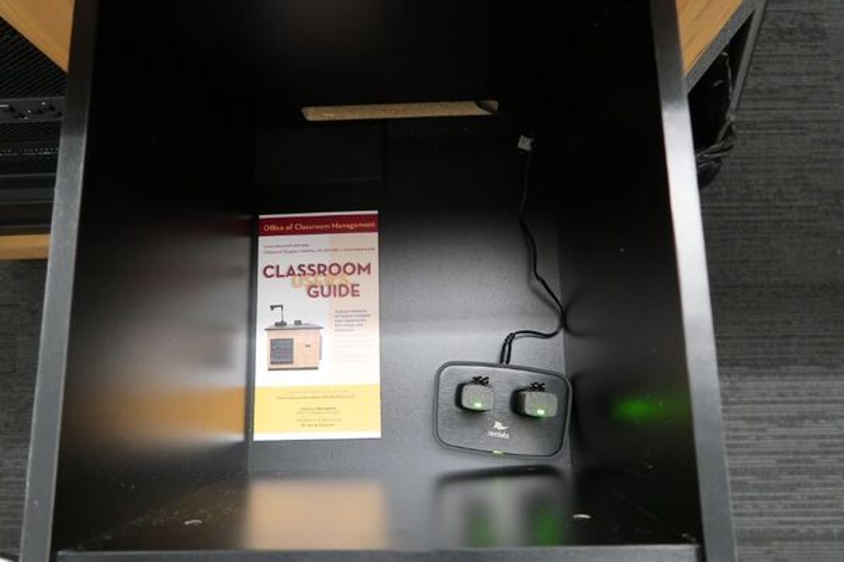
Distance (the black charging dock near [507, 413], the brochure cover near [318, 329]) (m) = 0.194
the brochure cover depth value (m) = 0.780
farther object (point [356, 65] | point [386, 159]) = point [386, 159]
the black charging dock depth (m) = 0.748
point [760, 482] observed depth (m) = 1.049
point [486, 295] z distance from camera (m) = 0.785
